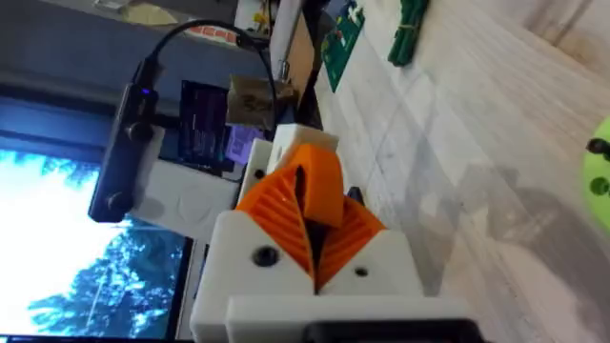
For the spot at (276, 287) and the spot at (195, 69), which is farther from the camera? -> spot at (195, 69)
What depth would a depth sensor at the camera report for the spot at (50, 102) (cm)? Roughly is fine. Just the number. -> 296
Say the depth of the spot at (402, 156). Report lengths in cm. Roughly is fine. Just the number. -> 43
What's the distance to the spot at (50, 252) from the camera position (cm)? Roughly is fine. Just the number. -> 297
9 centimeters — is the spot at (582, 251) closer than that to the camera? True or false? -> False.
Depth estimate for the spot at (63, 95), please. Report lengths in cm. Roughly is fine. Just the number. -> 296
